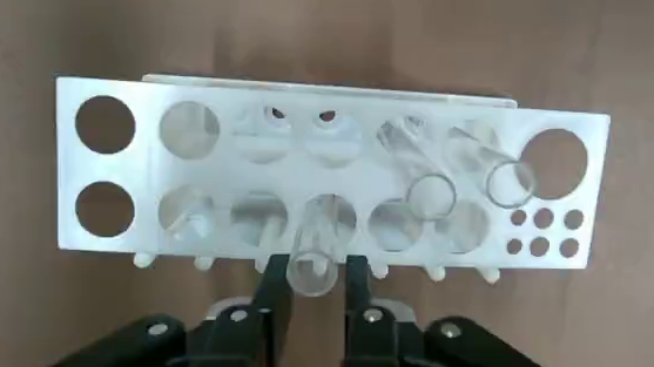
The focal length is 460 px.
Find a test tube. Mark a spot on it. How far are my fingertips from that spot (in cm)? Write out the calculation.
Where the fingertips would meet: pixel (320, 281), depth: about 15.6 cm
Test tube: pixel (430, 192), depth: about 17.5 cm
Ahead = object depth - fingertip depth = 17.5 - 15.6 = 1.9 cm
Right of the fingertips: about 4.1 cm
Down from the fingertips: about -2.8 cm
Distance = sqrt(ahead^2 + right^2 + down^2) = sqrt(1.9^2 + 4.1^2 + (-2.8)^2) = 5.3 cm
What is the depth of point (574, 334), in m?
0.307
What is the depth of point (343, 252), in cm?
18.8
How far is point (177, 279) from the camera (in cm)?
28.2
